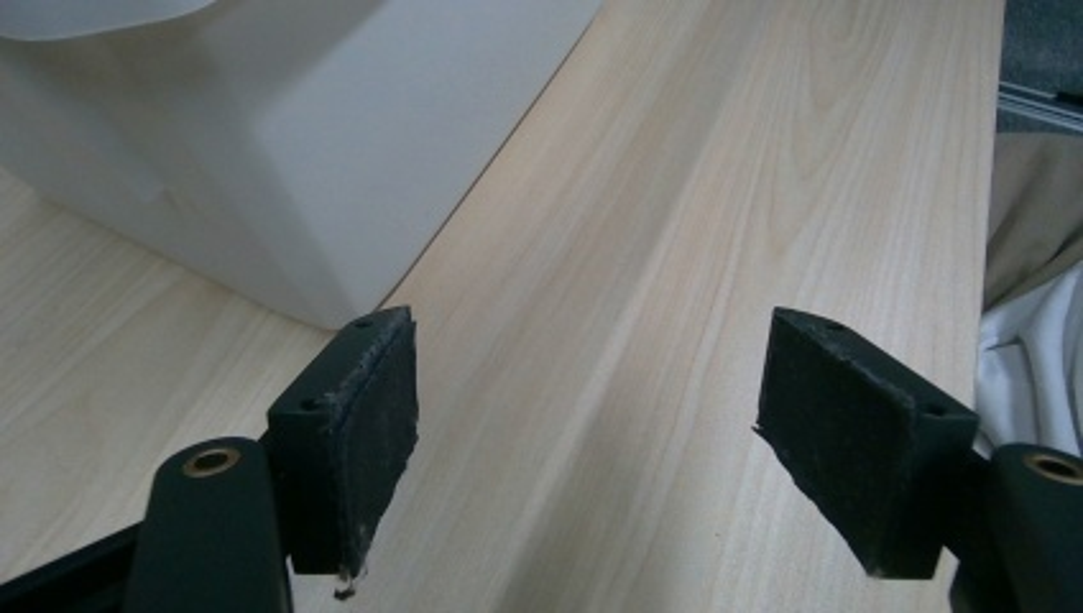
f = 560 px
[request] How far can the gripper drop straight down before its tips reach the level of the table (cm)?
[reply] 6.4 centimetres
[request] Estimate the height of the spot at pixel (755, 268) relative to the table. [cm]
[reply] 0.0 centimetres
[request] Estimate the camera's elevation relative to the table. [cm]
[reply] 16.6 centimetres
